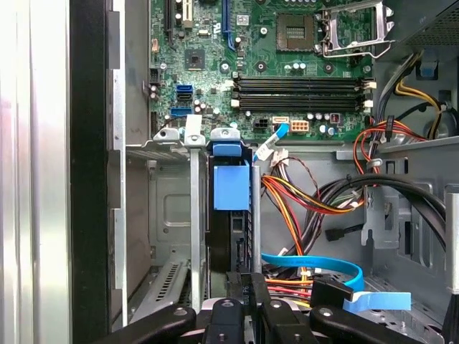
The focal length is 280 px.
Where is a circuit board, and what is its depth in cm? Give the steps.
Position in the image: (247, 39)
Edge pixels: (151, 69), (372, 70)
Apparent size = sqrt((372 - 151)**2 + (70 - 69)**2) = 221 px
Physical size ~ 24.0 cm
Distance = focal length * physical size / apparent size = 280 * 24.0 / 221 = 30.4 cm
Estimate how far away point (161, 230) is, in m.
0.319
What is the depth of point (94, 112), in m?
0.149
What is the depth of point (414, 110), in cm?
32.3
